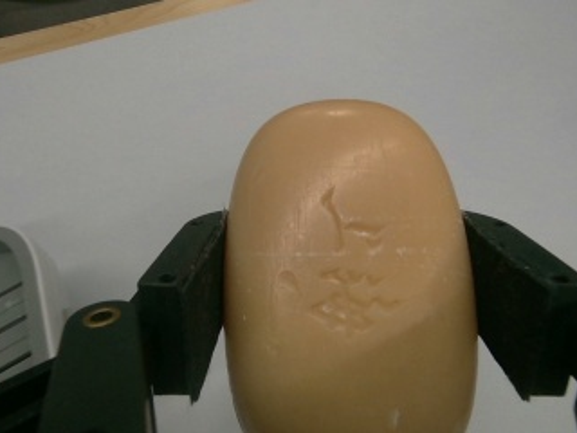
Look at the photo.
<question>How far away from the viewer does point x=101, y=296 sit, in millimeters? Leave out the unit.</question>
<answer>212</answer>
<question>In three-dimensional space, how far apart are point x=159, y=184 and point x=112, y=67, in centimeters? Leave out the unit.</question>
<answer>13.6</answer>
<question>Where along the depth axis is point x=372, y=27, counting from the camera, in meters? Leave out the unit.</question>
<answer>0.368</answer>
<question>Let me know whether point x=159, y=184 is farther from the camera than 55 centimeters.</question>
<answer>No.</answer>
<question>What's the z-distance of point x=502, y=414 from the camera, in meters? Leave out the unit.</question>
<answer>0.181</answer>
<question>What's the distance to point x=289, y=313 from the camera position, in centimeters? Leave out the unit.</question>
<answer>7.7</answer>
